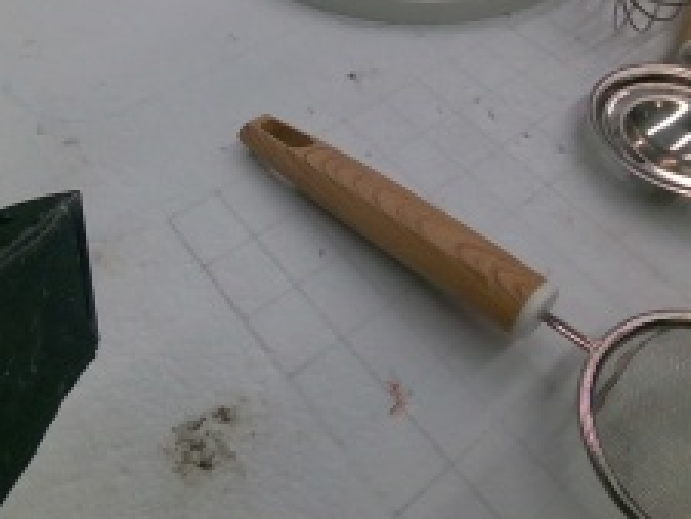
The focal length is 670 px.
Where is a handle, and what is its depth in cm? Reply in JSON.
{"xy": [409, 228], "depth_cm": 20.5}
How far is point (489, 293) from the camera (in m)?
0.191
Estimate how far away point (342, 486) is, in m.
0.177
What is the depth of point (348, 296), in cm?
21.4
